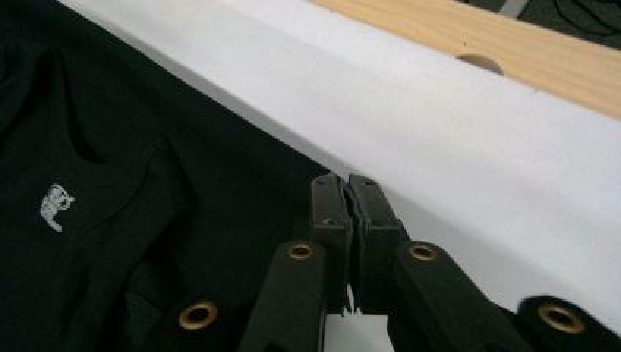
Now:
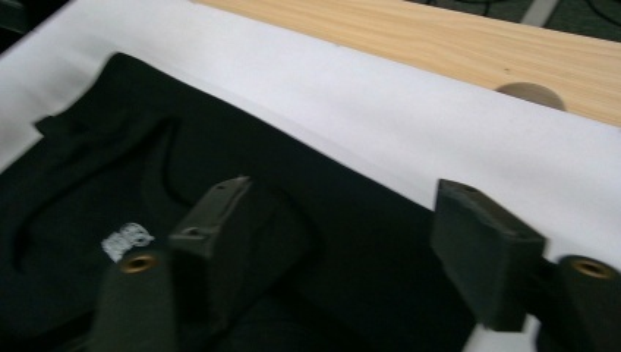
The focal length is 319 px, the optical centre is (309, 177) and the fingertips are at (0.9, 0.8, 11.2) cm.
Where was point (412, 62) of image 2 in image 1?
[391, 31]
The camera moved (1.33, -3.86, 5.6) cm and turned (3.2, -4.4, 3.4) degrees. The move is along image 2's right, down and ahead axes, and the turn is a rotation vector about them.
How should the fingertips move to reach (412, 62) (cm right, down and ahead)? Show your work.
Same point in image 1: (391, 31)
Lens distortion: small
With the camera's turn undone = (391, 31) rotated by (-3.2, 4.4, -3.4) degrees = (407, 44)
Shift in y = 44 - 62 = -18 px
Pixels from centre = 44 - 177 = -133 px
Depth = (focal length × move down - pixels from centre × move ahead) / shift = (319 × (-3.86) - (-133) × 5.6) / (-18) = (-1231.34 - (-744.8)) / (-18) = -486.54 / (-18) = 27.0 cm
Right of the camera = (x - centre x) × depth / focal length = (412 - 309) × 27.0 / 319 = 8.7 cm
Down from the camera = (y - centre y) × depth / focal length = (62 - 177) × 27.0 / 319 = -9.7 cm
From the fingertips = (right, down, depth) - fingertips = (8.7, -9.7, 27.0) - (0.9, 0.8, 11.2) = (7.8, -10.5, 15.8) cm
Would the fingertips close on that exact spot? no
